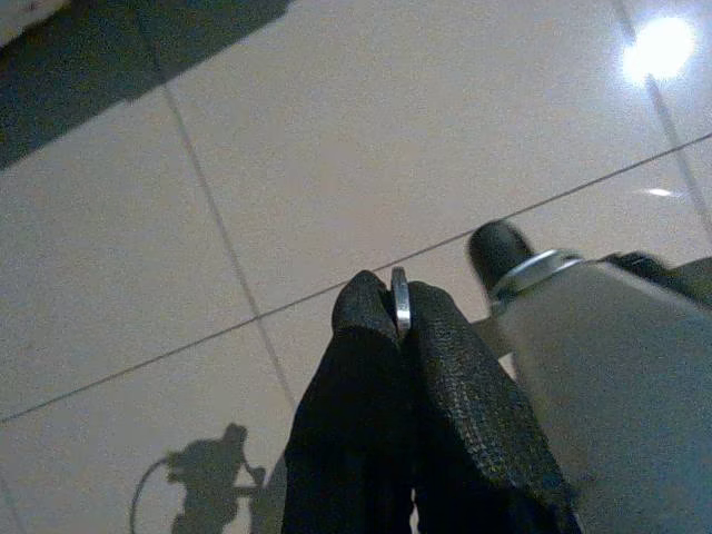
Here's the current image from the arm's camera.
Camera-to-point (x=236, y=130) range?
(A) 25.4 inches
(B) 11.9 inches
A

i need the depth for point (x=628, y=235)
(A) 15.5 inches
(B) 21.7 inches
B

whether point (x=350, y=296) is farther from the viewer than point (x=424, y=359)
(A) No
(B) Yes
B

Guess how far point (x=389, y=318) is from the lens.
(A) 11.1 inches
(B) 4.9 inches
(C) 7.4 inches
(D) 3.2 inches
D

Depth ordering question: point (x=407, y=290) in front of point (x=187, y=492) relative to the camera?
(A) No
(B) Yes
B

